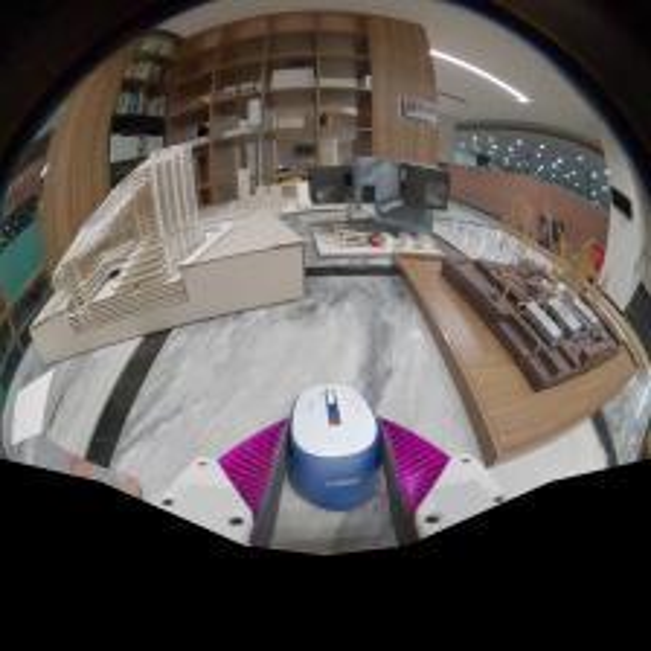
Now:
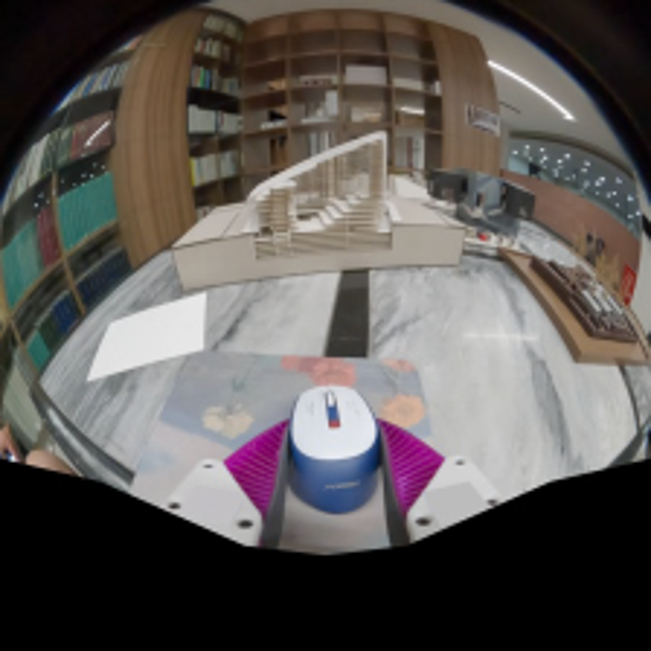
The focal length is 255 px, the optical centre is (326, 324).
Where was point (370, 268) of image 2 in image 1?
[174, 327]
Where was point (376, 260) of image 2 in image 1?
[176, 316]
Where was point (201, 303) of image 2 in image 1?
[47, 382]
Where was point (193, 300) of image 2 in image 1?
[44, 378]
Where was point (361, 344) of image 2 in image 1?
[109, 449]
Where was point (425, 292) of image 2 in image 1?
[218, 360]
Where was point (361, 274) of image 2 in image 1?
[162, 337]
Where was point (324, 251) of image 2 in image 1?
[119, 317]
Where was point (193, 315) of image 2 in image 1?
[42, 395]
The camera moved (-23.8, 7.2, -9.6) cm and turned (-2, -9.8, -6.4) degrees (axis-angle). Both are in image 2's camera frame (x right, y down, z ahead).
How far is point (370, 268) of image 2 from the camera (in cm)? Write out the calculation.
Same point in image 1: (174, 327)
Lens distortion: too large to triangulate
Depth ≈ 44.9 cm
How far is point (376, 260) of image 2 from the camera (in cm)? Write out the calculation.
Same point in image 1: (176, 316)
Lens distortion: too large to triangulate
Depth ≈ 43.7 cm
